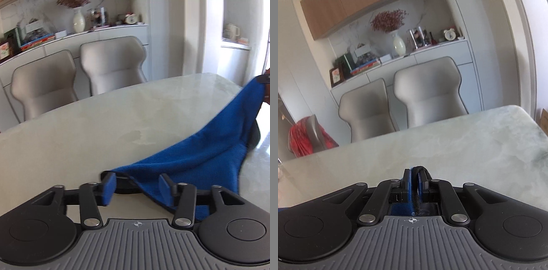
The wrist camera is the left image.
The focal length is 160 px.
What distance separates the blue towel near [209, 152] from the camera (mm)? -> The blue towel near [209, 152] sits about 284 mm away.
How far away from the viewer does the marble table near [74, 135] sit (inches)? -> Around 14.7 in.
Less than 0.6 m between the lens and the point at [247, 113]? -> Yep.
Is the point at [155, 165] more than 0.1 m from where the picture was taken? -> Yep.
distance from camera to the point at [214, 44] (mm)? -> About 1118 mm.
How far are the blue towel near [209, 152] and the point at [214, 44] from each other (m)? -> Around 1.335 m.
